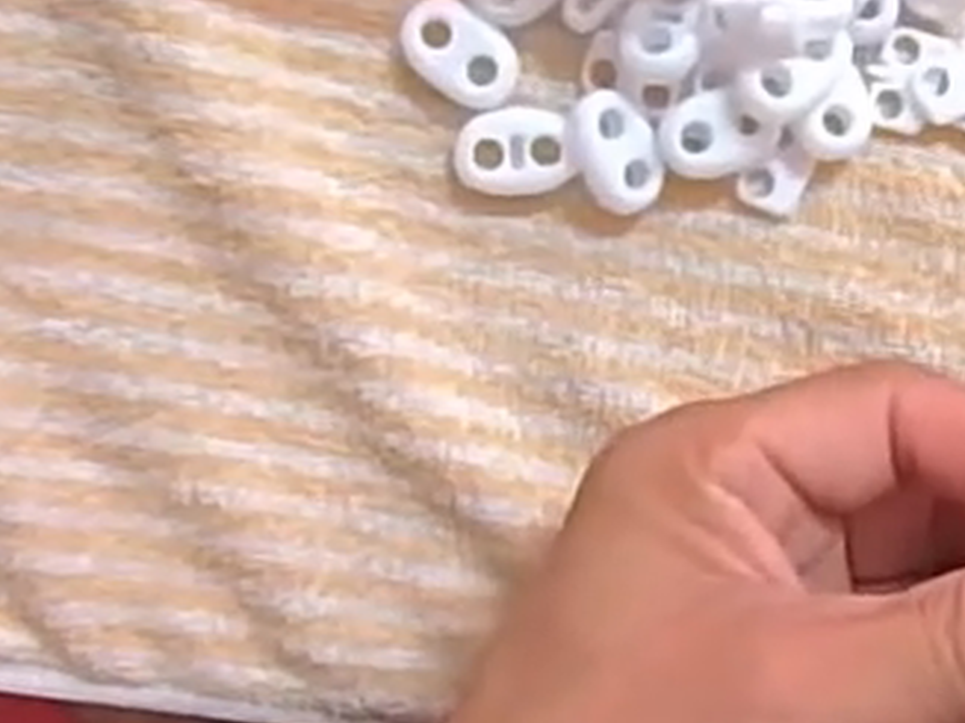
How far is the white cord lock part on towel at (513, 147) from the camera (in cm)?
29.7
